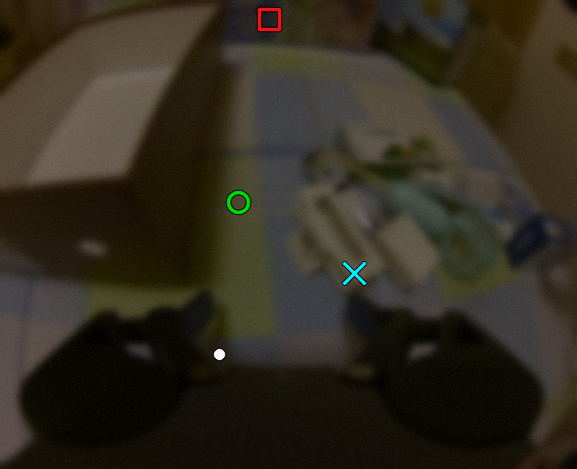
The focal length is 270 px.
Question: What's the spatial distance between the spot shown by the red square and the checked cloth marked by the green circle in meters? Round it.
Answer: About 0.38 meters

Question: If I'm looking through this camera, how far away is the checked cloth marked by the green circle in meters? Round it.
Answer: About 0.23 meters

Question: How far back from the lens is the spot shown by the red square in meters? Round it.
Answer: About 0.37 meters

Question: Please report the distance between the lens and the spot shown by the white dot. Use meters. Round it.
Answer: About 0.16 meters

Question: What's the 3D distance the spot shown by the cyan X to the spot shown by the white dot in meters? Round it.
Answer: About 0.11 meters

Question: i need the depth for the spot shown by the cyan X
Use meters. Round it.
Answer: About 0.18 meters

